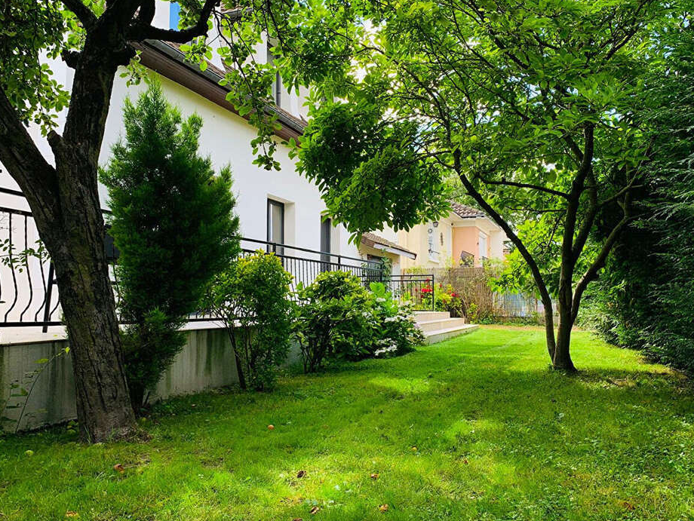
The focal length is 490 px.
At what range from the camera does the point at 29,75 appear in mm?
5485

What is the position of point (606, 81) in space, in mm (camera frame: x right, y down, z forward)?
(2564, -1763, 4689)

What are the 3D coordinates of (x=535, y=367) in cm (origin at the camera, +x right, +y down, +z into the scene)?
(308, 174, 787)

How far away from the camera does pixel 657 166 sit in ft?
16.4

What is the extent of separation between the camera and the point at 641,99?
4509 mm

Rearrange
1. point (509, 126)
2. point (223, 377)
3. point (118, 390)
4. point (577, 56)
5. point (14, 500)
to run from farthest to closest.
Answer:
point (223, 377) → point (509, 126) → point (577, 56) → point (118, 390) → point (14, 500)

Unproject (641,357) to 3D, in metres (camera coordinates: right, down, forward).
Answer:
(5.45, 1.80, 8.89)

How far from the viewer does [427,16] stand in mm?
5457

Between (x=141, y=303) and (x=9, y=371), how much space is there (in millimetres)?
1188

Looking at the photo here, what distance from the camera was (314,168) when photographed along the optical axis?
7.05 meters

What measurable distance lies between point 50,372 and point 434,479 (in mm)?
3657

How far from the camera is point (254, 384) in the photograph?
659cm

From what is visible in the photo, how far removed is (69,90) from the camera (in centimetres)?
694

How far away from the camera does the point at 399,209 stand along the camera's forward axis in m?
7.20

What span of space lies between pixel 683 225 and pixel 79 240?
5.67 meters

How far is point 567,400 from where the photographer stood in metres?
5.50

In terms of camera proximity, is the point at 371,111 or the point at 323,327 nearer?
the point at 371,111

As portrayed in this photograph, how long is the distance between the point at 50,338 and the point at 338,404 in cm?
311

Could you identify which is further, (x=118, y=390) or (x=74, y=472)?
(x=118, y=390)

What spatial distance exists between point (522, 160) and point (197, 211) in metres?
4.16

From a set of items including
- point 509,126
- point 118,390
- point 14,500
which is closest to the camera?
point 14,500

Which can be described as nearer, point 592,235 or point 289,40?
point 289,40

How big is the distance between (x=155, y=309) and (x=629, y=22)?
6120mm
